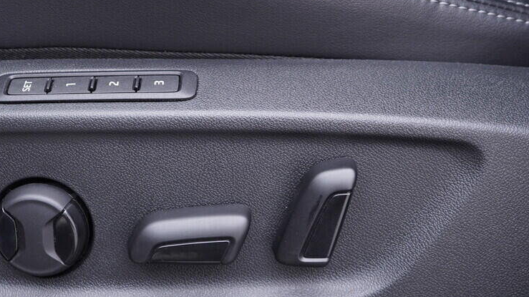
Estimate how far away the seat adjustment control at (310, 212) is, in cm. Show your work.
Edges: (335, 159), (298, 266)
True size: about 5.1 cm
Apparent size = sqrt((335 - 298)^2 + (266 - 159)^2) = 113 px
Focal length: about 730 px
Distance = focal length * true size / apparent size = 730 * 5.1 / 113 = 32.9 cm
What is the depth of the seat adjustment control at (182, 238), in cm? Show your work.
Edges: (131, 234), (247, 234)
True size: about 5.3 cm
Apparent size = 247 - 131 = 116 px
Distance = focal length * true size / apparent size = 730 * 5.3 / 116 = 33.4 cm
